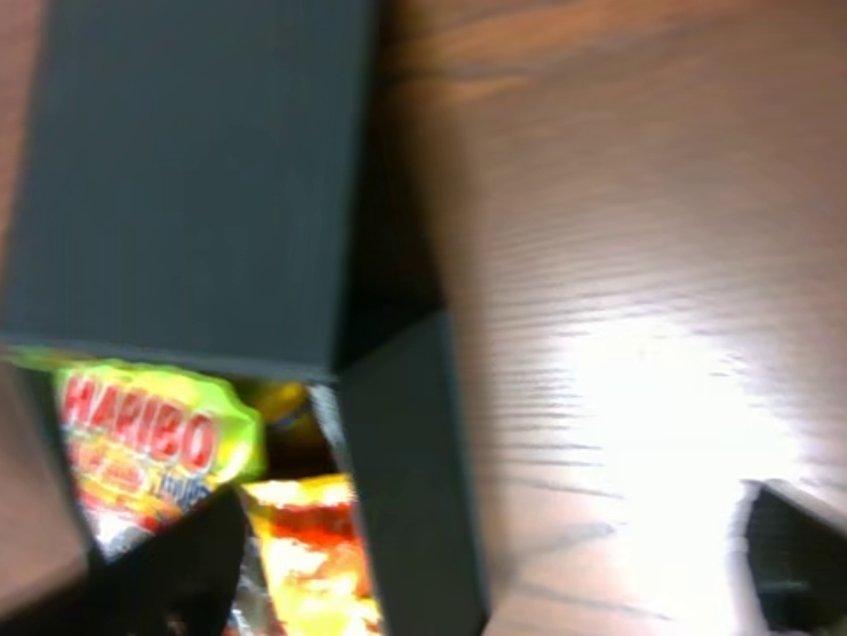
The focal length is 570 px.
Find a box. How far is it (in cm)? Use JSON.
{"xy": [228, 285], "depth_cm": 18.9}
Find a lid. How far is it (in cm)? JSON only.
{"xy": [157, 302], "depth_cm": 20.4}
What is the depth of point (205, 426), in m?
0.240
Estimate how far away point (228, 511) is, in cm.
9.3
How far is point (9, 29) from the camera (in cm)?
30.4
